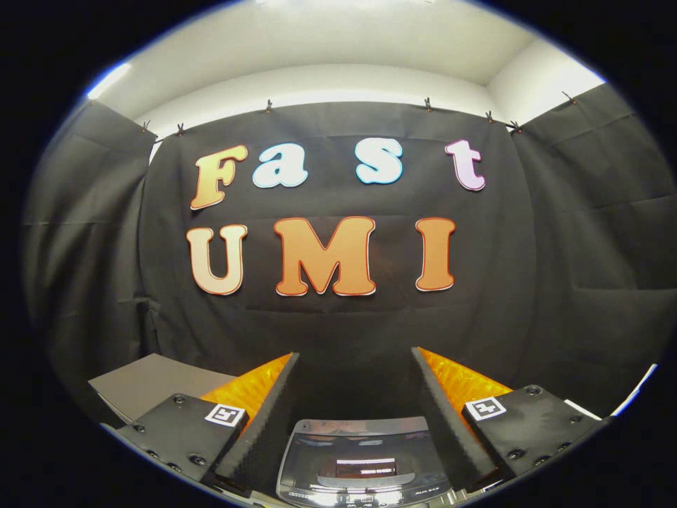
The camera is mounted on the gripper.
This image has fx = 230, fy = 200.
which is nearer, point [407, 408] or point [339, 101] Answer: point [407, 408]
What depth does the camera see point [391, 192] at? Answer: 75.5 centimetres
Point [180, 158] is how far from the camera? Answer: 80.1 centimetres
